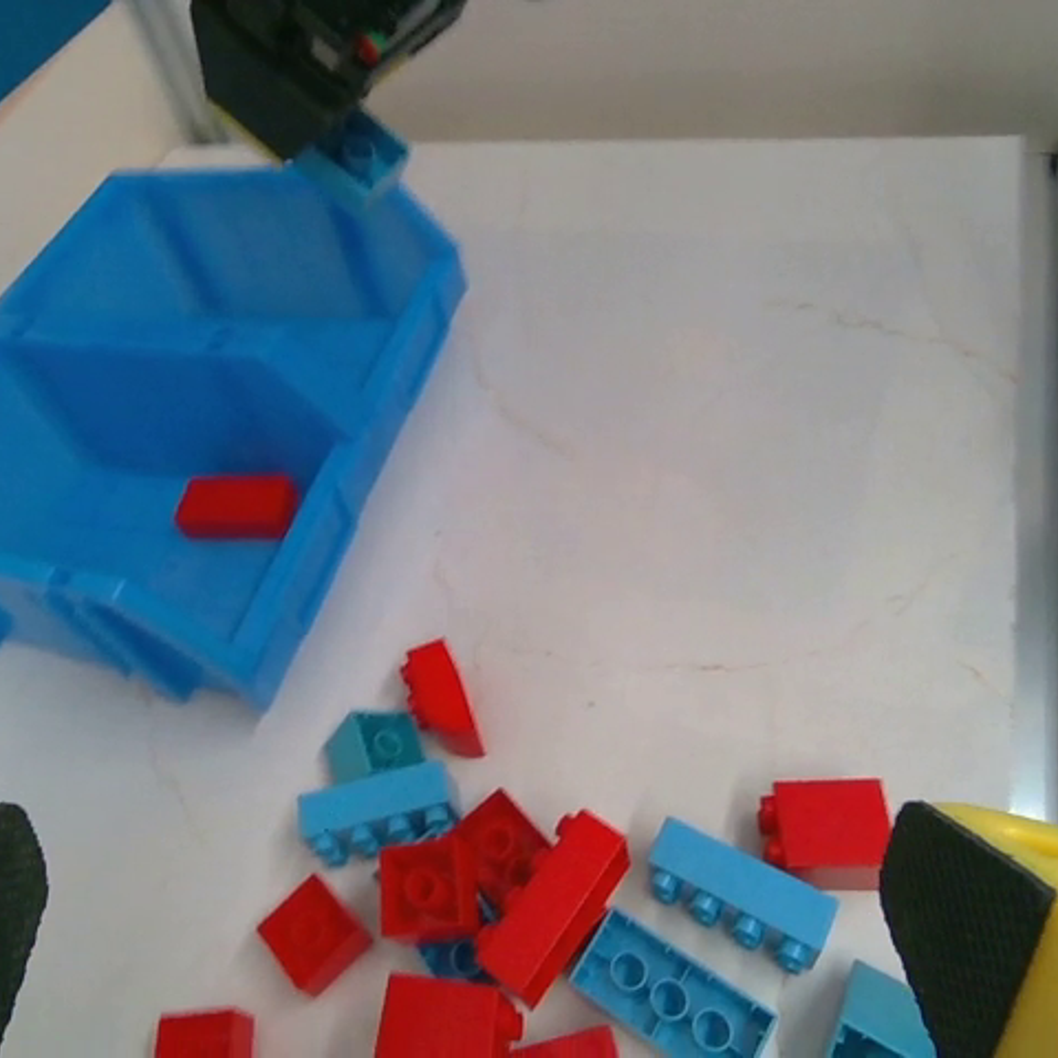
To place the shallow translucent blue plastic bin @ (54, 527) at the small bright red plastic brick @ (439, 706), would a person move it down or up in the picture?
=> down
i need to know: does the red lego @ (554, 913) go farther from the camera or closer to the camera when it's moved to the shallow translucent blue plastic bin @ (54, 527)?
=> farther
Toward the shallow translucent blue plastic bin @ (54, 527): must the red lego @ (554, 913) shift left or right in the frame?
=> left
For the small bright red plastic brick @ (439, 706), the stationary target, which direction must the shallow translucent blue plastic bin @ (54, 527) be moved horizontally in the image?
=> right
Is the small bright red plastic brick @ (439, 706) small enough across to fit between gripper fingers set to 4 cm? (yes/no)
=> yes
